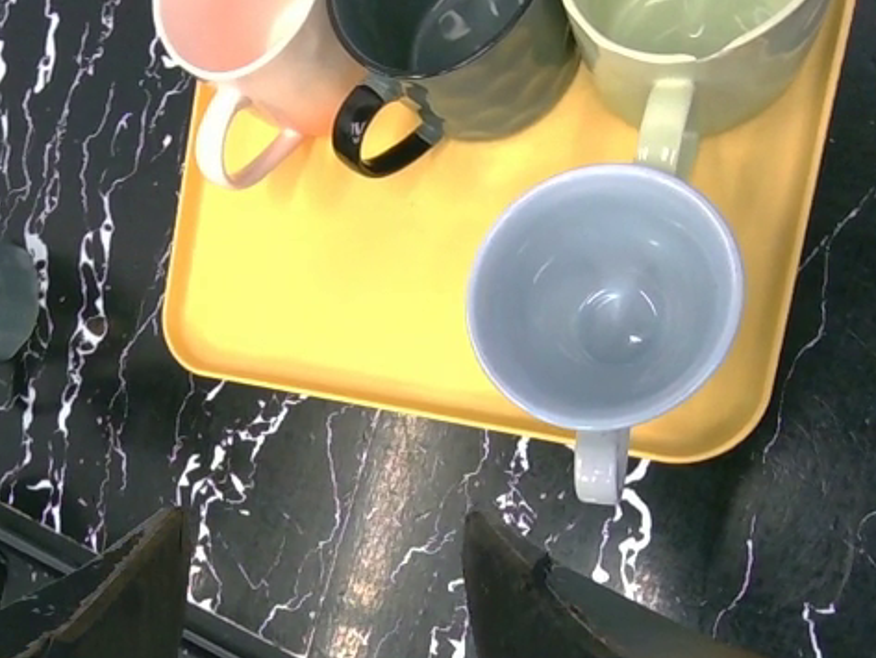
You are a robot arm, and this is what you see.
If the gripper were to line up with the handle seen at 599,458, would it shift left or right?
right
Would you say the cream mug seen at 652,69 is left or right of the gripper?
right
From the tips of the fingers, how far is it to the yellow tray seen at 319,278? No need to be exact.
approx. 0.26 meters
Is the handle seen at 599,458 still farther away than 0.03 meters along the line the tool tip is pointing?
yes
